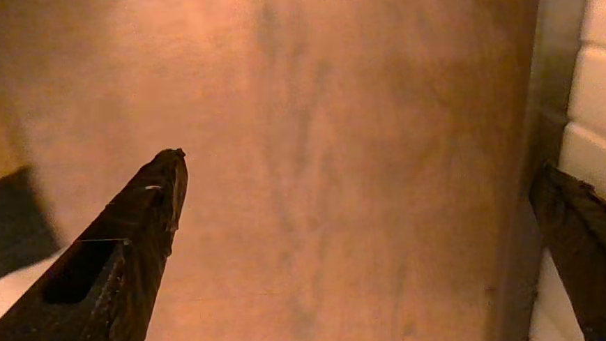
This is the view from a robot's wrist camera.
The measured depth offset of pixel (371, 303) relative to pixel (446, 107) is 85 millimeters.
